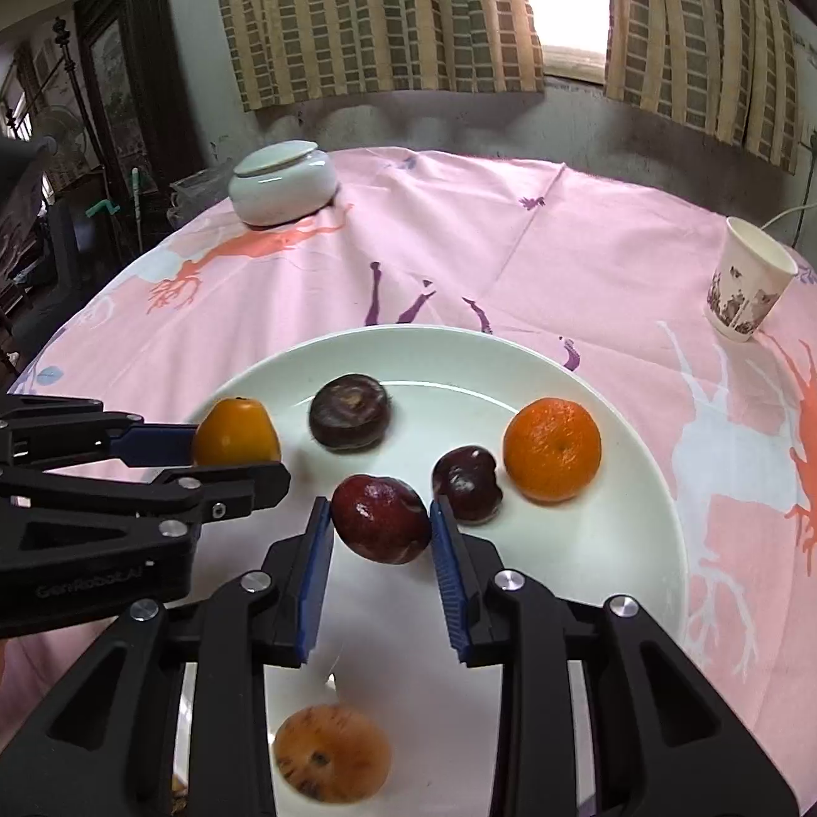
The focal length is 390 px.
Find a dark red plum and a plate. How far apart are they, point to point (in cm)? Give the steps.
Dark red plum: pixel (381, 519), depth ≈ 10.7 cm
Plate: pixel (628, 466), depth ≈ 14.8 cm
Gap in the image plane ≈ 11.1 cm
Depth gap = 14.8 - 10.7 = 4.1 cm
Distance = √(gap in the image plane² + depth gap²) = √(11.1² + 4.1²) = 11.8 cm
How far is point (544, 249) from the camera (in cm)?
30.5
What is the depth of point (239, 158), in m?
1.19
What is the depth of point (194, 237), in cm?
43.7
